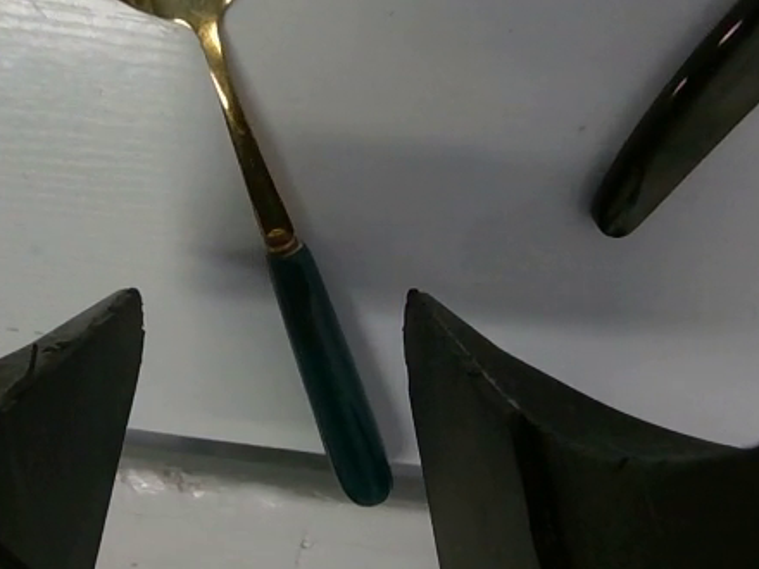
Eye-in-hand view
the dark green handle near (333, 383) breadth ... 1.4 cm
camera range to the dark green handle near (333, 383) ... 17.3 cm
